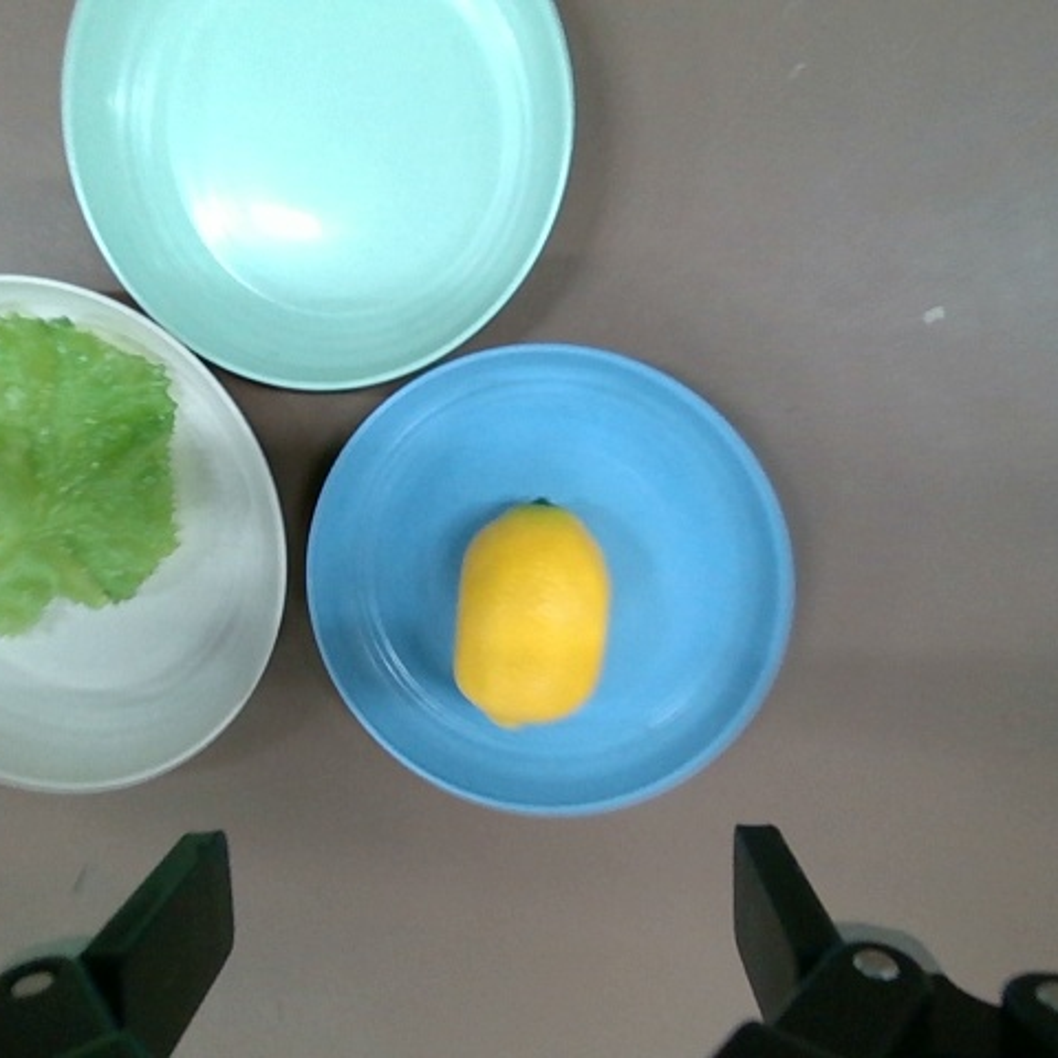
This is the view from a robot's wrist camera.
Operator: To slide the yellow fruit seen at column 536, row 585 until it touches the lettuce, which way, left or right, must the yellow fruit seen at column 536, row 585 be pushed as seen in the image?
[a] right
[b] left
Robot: b
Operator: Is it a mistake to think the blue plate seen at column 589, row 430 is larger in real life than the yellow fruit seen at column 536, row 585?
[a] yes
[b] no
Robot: b
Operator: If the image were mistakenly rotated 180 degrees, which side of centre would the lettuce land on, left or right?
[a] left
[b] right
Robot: b
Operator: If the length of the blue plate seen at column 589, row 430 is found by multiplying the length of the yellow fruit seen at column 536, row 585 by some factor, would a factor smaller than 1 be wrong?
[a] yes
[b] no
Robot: a
